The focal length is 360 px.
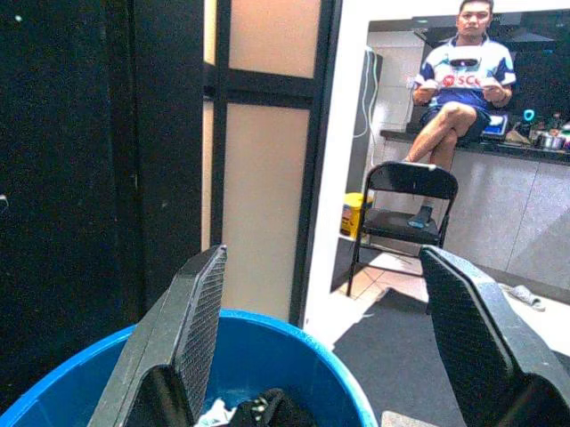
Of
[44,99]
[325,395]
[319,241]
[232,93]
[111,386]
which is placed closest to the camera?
[111,386]

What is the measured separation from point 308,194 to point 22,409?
86.4 centimetres

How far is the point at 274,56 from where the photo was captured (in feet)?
2.968

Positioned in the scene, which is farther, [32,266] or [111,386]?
[32,266]

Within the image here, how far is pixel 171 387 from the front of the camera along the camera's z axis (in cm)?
6.9

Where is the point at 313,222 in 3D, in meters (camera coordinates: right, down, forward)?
(0.081, 0.047, 1.108)

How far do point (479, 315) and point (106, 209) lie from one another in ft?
1.148

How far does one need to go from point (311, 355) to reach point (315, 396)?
0.133 ft

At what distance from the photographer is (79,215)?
32.9 cm

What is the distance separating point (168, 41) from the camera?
354 mm

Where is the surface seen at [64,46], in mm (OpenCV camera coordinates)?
(-182, -131, 288)

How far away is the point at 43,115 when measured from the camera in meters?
0.287

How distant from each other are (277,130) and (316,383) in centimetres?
72.5

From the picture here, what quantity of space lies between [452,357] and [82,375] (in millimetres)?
346

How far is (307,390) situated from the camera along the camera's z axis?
363 mm

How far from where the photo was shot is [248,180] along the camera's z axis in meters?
0.958

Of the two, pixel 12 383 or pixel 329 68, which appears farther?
pixel 329 68

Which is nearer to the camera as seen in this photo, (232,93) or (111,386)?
(111,386)

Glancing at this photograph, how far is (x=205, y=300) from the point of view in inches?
3.42

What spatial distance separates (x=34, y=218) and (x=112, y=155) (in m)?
0.086

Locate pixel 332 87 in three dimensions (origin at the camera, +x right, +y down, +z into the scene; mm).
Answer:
(128, -343, 1020)

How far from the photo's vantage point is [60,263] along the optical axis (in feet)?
1.065

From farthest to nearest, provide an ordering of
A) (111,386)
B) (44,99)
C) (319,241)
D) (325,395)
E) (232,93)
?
(319,241) > (232,93) > (325,395) > (44,99) > (111,386)
